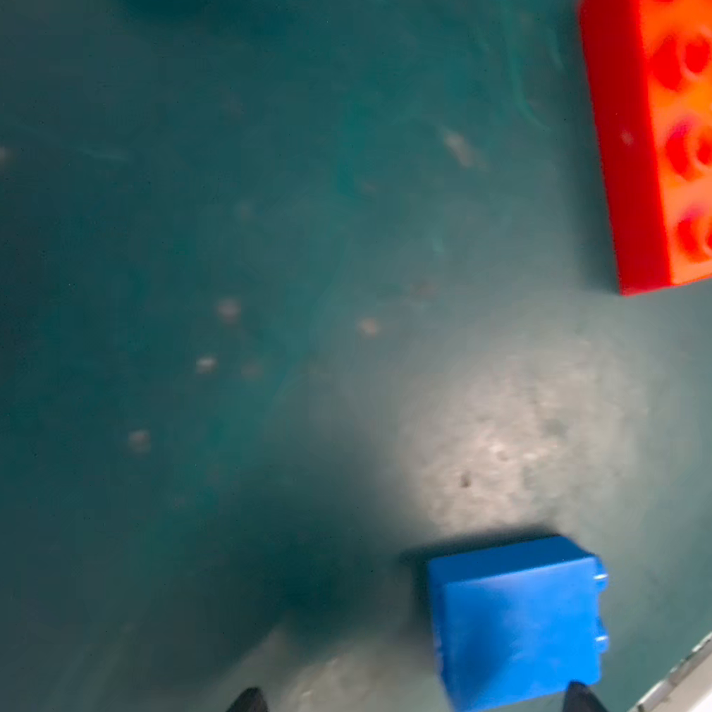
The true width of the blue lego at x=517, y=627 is 40 mm.
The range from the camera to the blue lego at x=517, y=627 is 112 mm.
